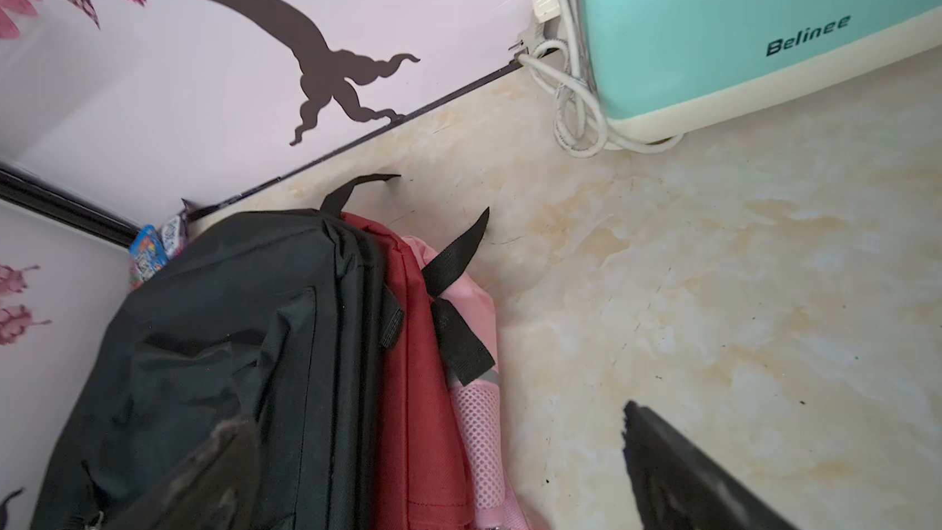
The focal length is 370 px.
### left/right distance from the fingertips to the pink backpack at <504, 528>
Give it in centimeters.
3.8 centimetres right.

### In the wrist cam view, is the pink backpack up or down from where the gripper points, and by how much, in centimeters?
17.9 centimetres down.

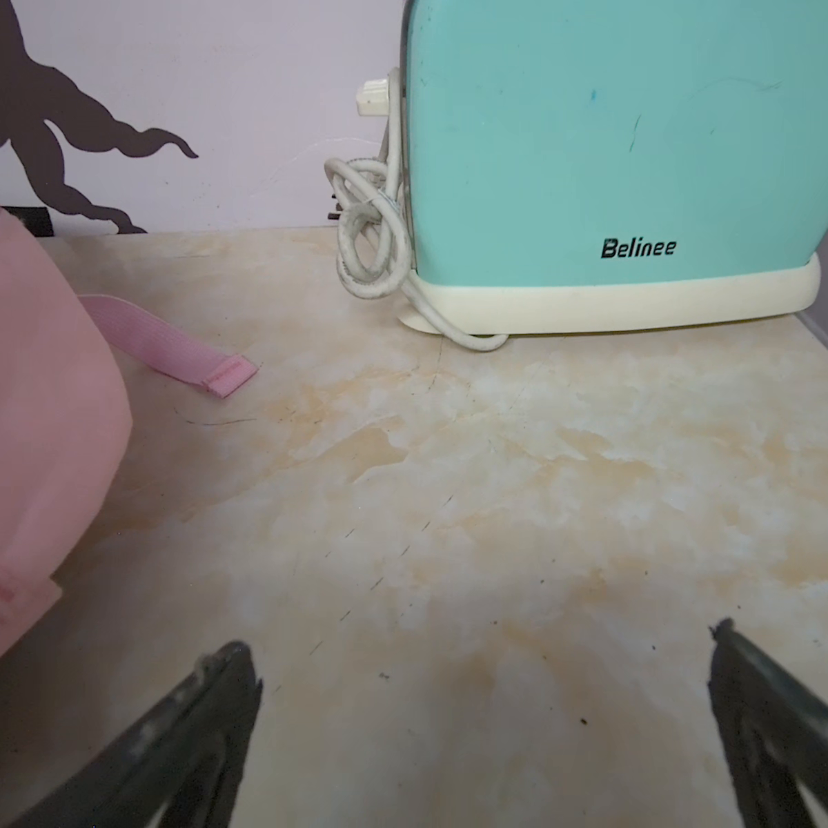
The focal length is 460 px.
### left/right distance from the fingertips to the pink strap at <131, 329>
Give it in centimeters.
21.4 centimetres left.

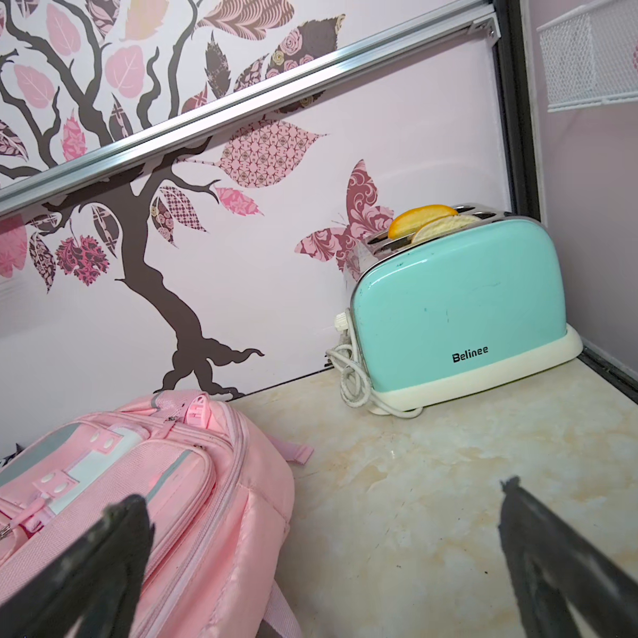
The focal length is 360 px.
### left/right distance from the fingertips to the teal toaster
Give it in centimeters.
15.4 centimetres right.

